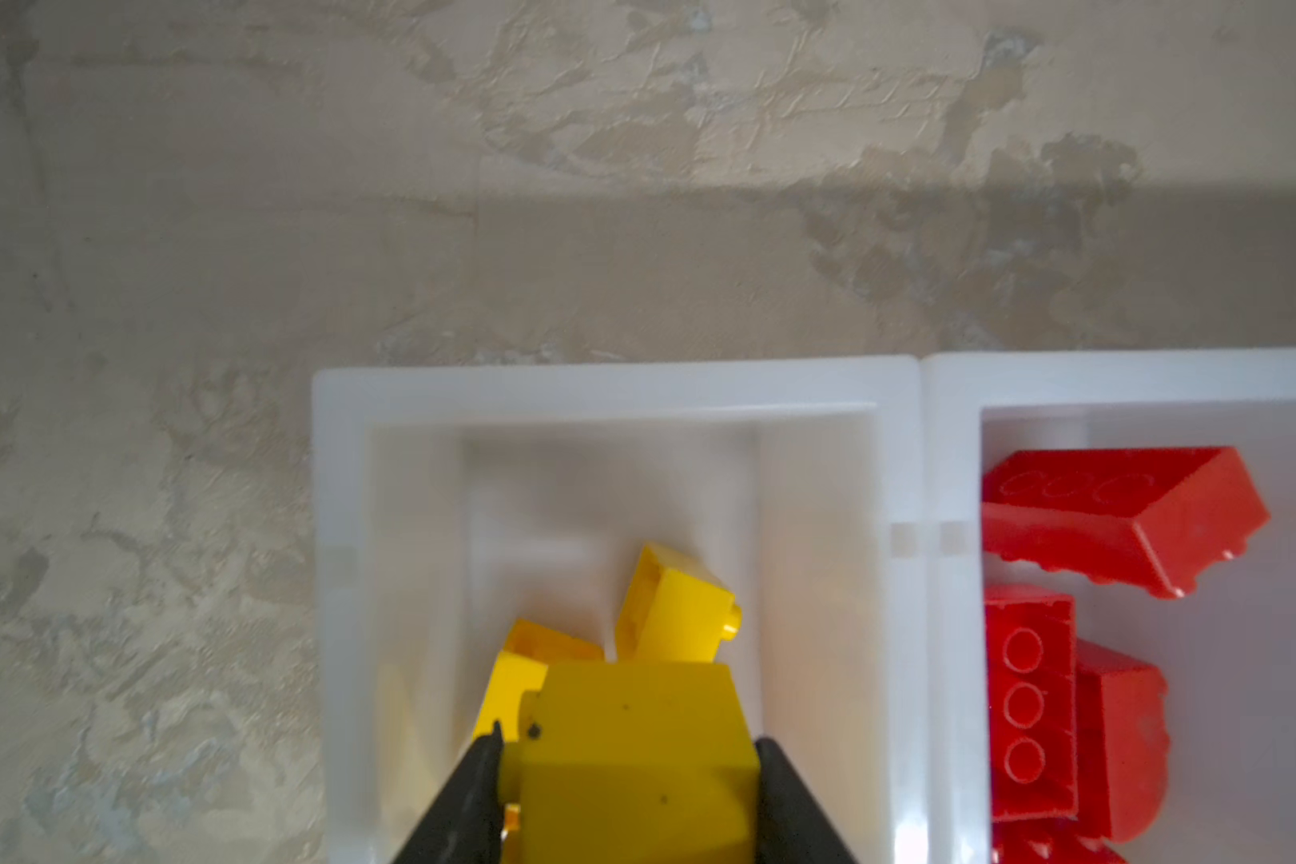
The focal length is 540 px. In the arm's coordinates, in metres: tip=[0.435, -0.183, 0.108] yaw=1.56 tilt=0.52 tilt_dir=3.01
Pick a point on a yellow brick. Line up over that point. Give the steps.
Yellow brick: at (639, 761)
Spot straight below the gripper: (639, 771)
Gap right in the image: about -0.001 m
Gap up in the image: about 0.008 m
Image right, in the arm's axes = (cos(yaw), sin(yaw)) = (cos(1.56), sin(1.56)) = (0.011, 1.000)
Image up, in the arm's axes = (-sin(yaw), cos(yaw)) = (-1.000, 0.011)
Move = gap right * image right + gap up * image up = -0.001 * (0.011, 1.000) + 0.008 * (-1.000, 0.011) = (-0.008, -0.001) m
Goal = tip + move = (0.435, -0.183) + (-0.008, -0.001) = (0.427, -0.184) m
Distance to move = sqrt((-0.008)^2 + (-0.001)^2) = 0.008 m
Lined up before the move (within 0.02 m)? 0.008 < 0.02, so yes
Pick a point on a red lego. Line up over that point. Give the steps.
Red lego: at (1134, 517)
Spot straight below the gripper: (639, 771)
Gap right in the image: about 0.122 m
Gap up in the image: about 0.040 m
Image right, in the arm's axes = (cos(yaw), sin(yaw)) = (cos(1.56), sin(1.56)) = (0.011, 1.000)
Image up, in the arm's axes = (-sin(yaw), cos(yaw)) = (-1.000, 0.011)
Move = gap right * image right + gap up * image up = 0.122 * (0.011, 1.000) + 0.040 * (-1.000, 0.011) = (-0.039, 0.122) m
Goal = tip + move = (0.435, -0.183) + (-0.039, 0.122) = (0.396, -0.061) m
Distance to move = sqrt((-0.039)^2 + 0.122^2) = 0.128 m
Lined up before the move (within 0.02 m)? 0.128 >= 0.02, so no
